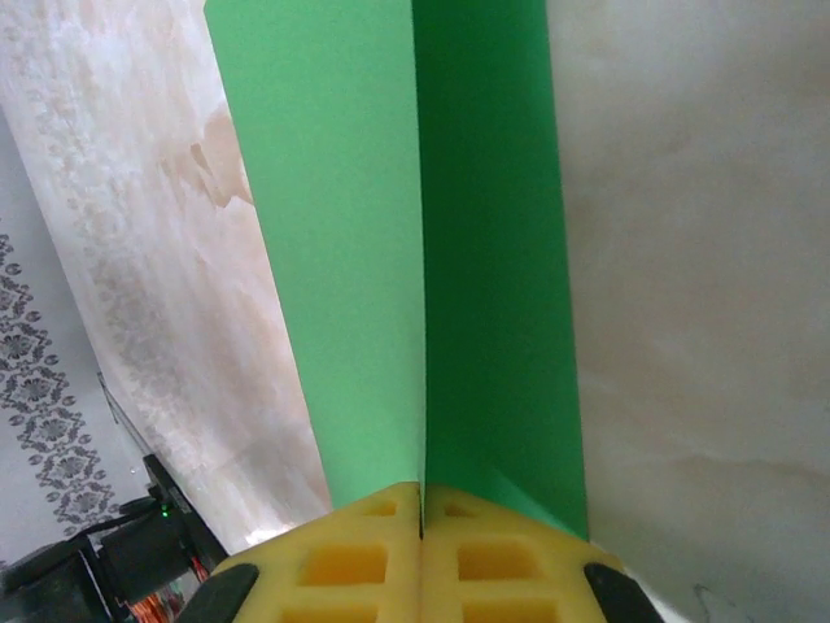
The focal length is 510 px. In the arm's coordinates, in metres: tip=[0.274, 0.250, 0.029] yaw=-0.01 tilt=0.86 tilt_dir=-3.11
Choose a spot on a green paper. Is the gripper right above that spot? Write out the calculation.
Green paper: at (318, 74)
Where the gripper would land: (470, 474)
Gap right in the picture ~ -0.050 m
Gap up in the picture ~ 0.071 m
Picture right, in the arm's axes = (cos(yaw), sin(yaw)) = (cos(-0.01), sin(-0.01)) = (1.000, -0.010)
Picture up, in the arm's axes = (-sin(yaw), cos(yaw)) = (0.010, 1.000)
Move = gap right * picture right + gap up * picture up = -0.050 * (1.000, -0.010) + 0.071 * (0.010, 1.000) = (-0.049, 0.071) m
New position = tip + move = (0.274, 0.250) + (-0.049, 0.071) = (0.225, 0.321) m
Distance to move = sqrt((-0.049)**2 + 0.071**2) = 0.086 m
Lined up (within 0.02 m)? 0.086 >= 0.02, so no
